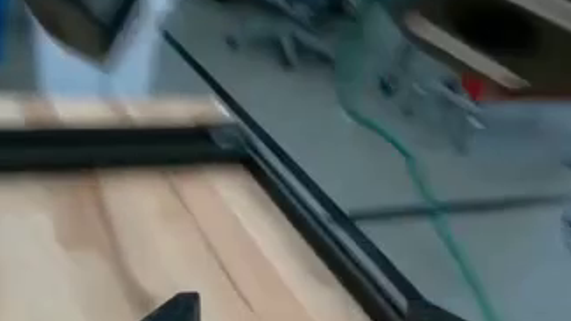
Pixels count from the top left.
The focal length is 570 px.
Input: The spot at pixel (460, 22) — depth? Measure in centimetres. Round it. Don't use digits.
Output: Seventeen centimetres
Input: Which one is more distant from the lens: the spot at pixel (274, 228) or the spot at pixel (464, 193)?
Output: The spot at pixel (464, 193)
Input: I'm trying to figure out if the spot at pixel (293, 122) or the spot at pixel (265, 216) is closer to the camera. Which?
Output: The spot at pixel (265, 216)
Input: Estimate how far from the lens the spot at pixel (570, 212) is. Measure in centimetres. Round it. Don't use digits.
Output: Two hundred sixty-four centimetres
